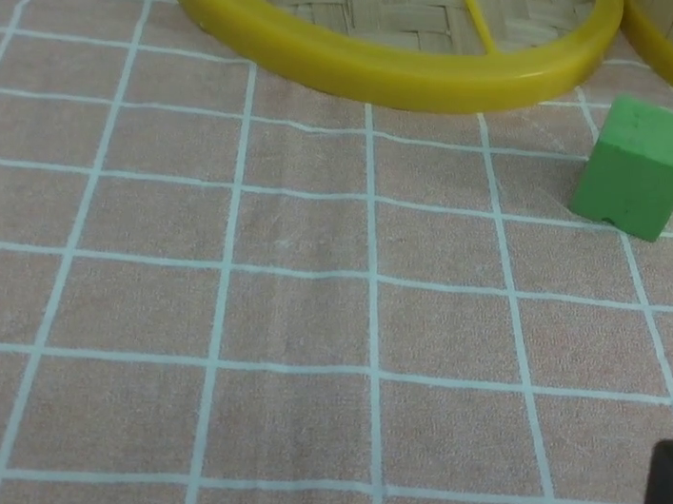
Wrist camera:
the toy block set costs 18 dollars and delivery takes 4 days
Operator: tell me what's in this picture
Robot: a small block sits on a cloth with a grid pattern, with something woven that has a thick yellow rim at the top.
Operator: How far back from the lens is the spot at (376, 67) (inches)?
Robot: The depth is 14.8in.
Operator: Distance of the spot at pixel (136, 3) from the lens (inches)?
Robot: It's roughly 16.5in from the lens.
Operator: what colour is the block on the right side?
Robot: the block is green.
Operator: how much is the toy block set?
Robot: the toy block set costs 18 dollars.
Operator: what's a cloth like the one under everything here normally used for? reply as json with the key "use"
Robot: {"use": "covering and protecting a surface such as a table"}
